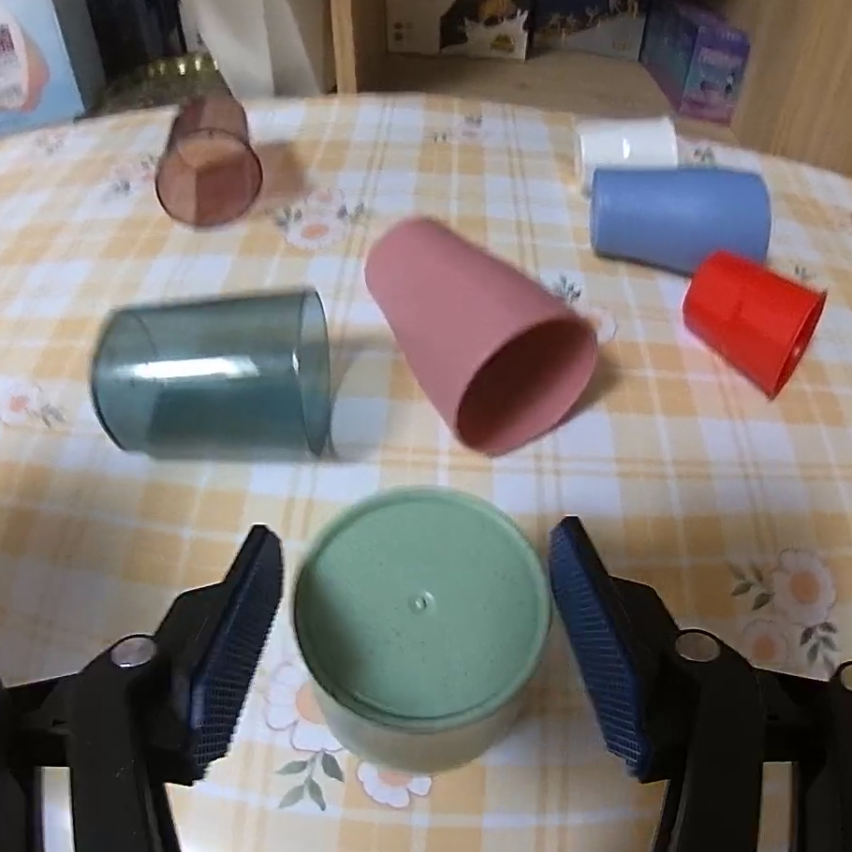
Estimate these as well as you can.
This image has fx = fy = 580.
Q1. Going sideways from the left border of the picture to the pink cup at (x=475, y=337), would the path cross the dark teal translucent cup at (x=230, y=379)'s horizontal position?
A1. yes

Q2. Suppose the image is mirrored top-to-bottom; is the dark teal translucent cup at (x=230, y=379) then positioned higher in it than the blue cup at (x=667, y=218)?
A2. yes

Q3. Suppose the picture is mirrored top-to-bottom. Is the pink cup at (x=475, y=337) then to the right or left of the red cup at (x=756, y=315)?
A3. left

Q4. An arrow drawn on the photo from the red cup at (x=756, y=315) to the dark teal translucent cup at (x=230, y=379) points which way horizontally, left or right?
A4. left

